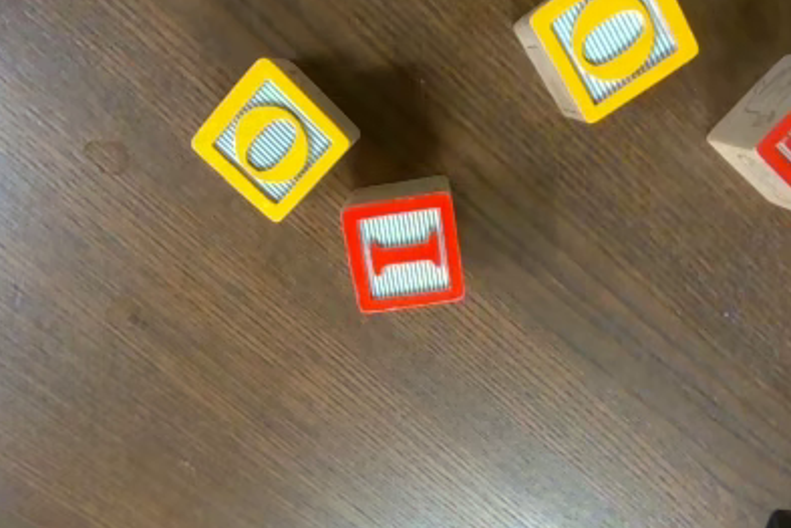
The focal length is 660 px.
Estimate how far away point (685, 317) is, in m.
0.209
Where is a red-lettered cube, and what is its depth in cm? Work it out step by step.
Position in the image: (399, 214)
Endpoints: (348, 253), (456, 237)
Size in the image = √((456 − 348)² + (253 − 237)²) = 109 px
Real size ≈ 2.9 cm
Depth = focal length × real size ÷ size in the image = 660 × 2.9 ÷ 109 = 17.6 cm
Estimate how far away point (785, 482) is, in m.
0.228
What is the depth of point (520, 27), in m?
0.168
